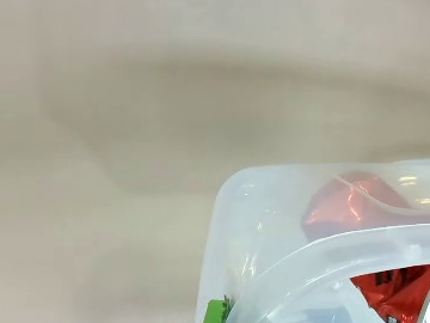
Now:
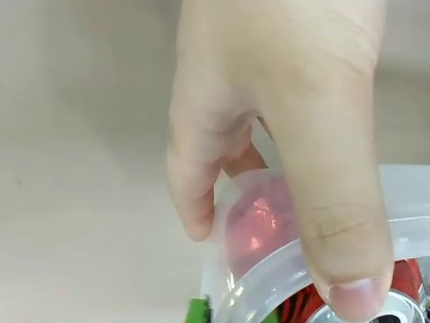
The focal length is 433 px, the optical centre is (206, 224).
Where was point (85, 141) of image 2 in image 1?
out of view
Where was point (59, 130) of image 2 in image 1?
out of view
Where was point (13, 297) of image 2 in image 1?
out of view
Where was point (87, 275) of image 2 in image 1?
[40, 72]
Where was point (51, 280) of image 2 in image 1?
out of view
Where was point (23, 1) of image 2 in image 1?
out of view
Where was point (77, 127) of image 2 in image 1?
out of view
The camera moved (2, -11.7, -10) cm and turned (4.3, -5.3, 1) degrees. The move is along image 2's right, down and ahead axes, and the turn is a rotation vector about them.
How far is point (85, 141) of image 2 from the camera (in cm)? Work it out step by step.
Same point in image 1: out of view, so can't triangulate
Estimated depth: about 30.1 cm
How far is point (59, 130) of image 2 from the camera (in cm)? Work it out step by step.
Same point in image 1: out of view, so can't triangulate
Estimated depth: about 29.2 cm
